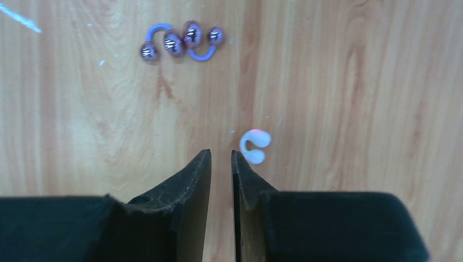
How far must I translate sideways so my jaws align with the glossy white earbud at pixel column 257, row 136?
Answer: 1.2 inches right
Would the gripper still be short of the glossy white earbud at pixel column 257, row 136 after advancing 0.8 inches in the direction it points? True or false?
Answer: true
